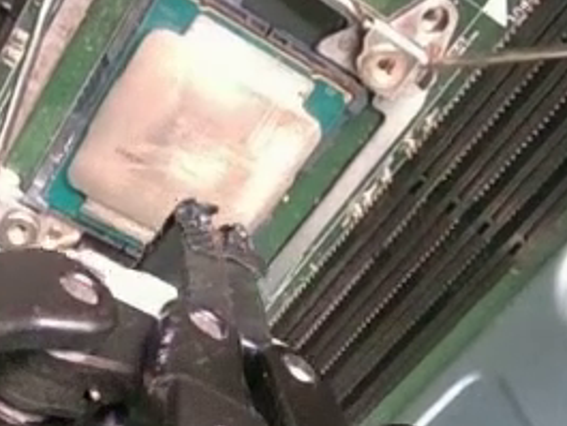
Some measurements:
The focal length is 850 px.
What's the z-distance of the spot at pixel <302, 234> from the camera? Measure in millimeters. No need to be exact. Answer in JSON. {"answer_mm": 201}
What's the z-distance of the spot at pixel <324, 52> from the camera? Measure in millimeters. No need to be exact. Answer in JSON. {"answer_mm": 181}
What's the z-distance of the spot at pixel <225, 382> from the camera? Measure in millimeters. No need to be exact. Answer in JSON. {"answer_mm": 109}
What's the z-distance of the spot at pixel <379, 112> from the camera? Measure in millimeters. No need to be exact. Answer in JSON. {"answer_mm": 191}
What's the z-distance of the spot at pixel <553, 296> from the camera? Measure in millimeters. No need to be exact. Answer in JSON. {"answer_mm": 212}
